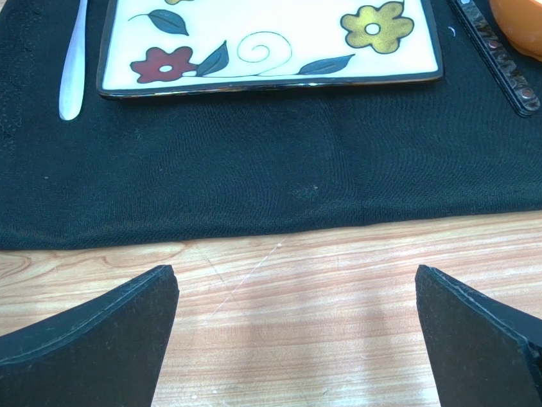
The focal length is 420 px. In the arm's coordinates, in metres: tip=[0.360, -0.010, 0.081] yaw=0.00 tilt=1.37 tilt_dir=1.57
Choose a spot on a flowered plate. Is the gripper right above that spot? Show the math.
Flowered plate: pixel (183, 45)
Going straight down, the gripper lands at: (298, 327)
Error right in the picture ≈ -0.074 m
Error up in the picture ≈ 0.180 m
Picture right, in the arm's axes = (cos(yaw), sin(yaw)) = (cos(0.00), sin(0.00)) = (1.000, 0.000)
Picture up, in the arm's axes = (-sin(yaw), cos(yaw)) = (0.000, 1.000)
Move = error right * picture right + error up * picture up = -0.074 * (1.000, 0.000) + 0.180 * (0.000, 1.000) = (-0.074, 0.180) m
New position = tip + move = (0.360, -0.010) + (-0.074, 0.180) = (0.286, 0.170) m
Distance to move = sqrt((-0.074)^2 + 0.180^2) = 0.195 m
Lined up (within 0.02 m)? 0.195 >= 0.02, so no
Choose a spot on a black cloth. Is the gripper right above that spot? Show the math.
Black cloth: pixel (249, 162)
Going straight down, the gripper lands at: (298, 327)
Error right in the picture ≈ -0.027 m
Error up in the picture ≈ 0.090 m
Picture right, in the arm's axes = (cos(yaw), sin(yaw)) = (cos(0.00), sin(0.00)) = (1.000, 0.000)
Picture up, in the arm's axes = (-sin(yaw), cos(yaw)) = (0.000, 1.000)
Move = error right * picture right + error up * picture up = -0.027 * (1.000, 0.000) + 0.090 * (0.000, 1.000) = (-0.027, 0.090) m
New position = tip + move = (0.360, -0.010) + (-0.027, 0.090) = (0.333, 0.080) m
Distance to move = sqrt((-0.027)^2 + 0.090^2) = 0.094 m
Lined up (within 0.02 m)? 0.094 >= 0.02, so no
